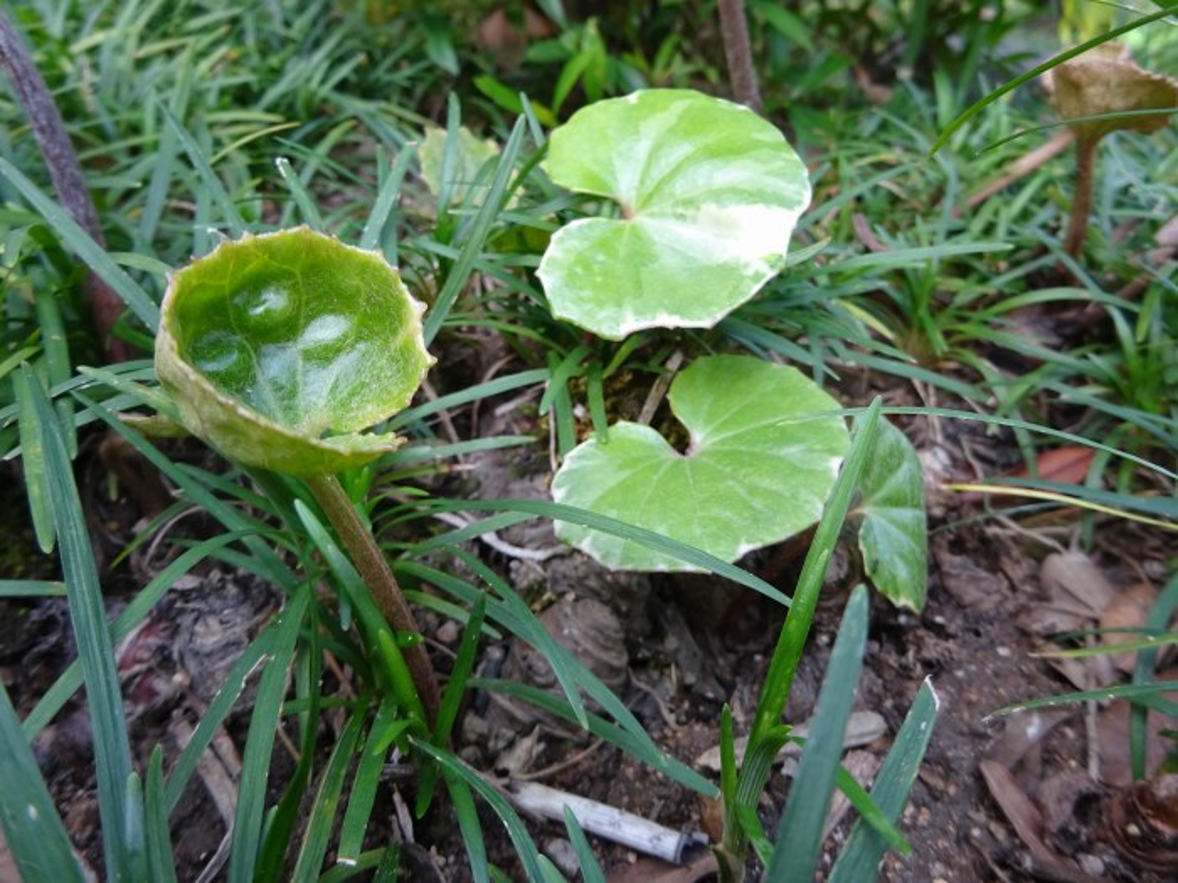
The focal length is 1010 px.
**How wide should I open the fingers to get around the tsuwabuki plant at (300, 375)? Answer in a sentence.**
The real-world width of the tsuwabuki plant at (300, 375) is close to 58 millimetres.

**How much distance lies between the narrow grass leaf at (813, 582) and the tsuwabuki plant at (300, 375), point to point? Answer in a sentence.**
The distance from the narrow grass leaf at (813, 582) to the tsuwabuki plant at (300, 375) is 128 millimetres.

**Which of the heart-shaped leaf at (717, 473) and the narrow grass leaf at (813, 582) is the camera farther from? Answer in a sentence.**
Of the heart-shaped leaf at (717, 473) and the narrow grass leaf at (813, 582), the one with the larger depth is the heart-shaped leaf.

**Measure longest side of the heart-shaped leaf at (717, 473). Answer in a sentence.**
The longest measurement of the heart-shaped leaf at (717, 473) is around 90 millimetres.

